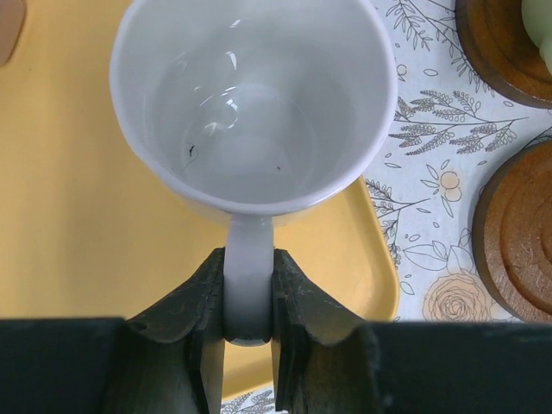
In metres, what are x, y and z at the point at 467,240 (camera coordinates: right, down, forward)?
(0.107, 0.019, 0.213)

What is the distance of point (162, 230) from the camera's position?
203 mm

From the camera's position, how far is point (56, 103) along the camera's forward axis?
199 millimetres

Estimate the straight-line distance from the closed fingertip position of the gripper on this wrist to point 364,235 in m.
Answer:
0.081

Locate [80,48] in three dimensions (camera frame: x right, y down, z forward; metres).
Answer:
(-0.108, -0.088, 0.200)

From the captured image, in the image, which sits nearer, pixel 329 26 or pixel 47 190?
pixel 329 26

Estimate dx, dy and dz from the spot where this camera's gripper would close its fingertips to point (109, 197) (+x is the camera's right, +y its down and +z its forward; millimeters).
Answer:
(-84, -26, 52)

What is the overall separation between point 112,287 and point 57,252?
0.120 feet

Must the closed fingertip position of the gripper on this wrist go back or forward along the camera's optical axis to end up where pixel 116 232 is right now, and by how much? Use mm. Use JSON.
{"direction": "forward", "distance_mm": 53}

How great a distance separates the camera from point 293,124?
131 mm

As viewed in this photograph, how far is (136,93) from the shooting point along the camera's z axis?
99mm

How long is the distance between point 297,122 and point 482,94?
0.140m

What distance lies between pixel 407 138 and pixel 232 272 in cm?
14.7

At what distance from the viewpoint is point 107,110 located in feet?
0.659

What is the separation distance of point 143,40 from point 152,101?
0.017m

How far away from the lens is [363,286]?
207 millimetres

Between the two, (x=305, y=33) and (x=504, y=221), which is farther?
(x=504, y=221)

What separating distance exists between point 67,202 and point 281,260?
14.3 centimetres

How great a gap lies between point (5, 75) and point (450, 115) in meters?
0.249

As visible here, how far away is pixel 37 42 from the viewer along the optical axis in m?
0.198

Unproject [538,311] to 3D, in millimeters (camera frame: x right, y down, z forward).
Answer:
(142, 57, 205)

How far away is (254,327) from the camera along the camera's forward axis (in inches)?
3.92

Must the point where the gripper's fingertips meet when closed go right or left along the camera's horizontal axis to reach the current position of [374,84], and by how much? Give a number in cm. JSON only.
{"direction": "right", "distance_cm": 3.6}

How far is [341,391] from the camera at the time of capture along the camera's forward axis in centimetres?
4.2

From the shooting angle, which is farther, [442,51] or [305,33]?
[442,51]
